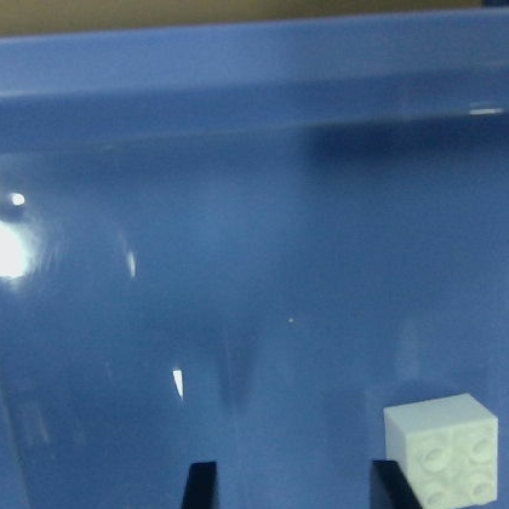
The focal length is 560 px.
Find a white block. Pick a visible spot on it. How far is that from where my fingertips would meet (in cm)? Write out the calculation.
Where the fingertips would meet: pixel (294, 494), depth ≈ 16.0 cm
White block: pixel (442, 441), depth ≈ 18.0 cm
Ahead = object depth - fingertip depth = 18.0 - 16.0 = 2.0 cm
Right of the fingertips ≈ 4.9 cm
Down from the fingertips ≈ -1.0 cm
Straight-line distance = √(ahead² + right² + down²) = √(2.0² + 4.9² + (-1.0)²) = 5.4 cm
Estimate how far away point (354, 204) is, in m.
0.177
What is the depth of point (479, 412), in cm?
18.6
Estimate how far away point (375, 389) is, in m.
0.195
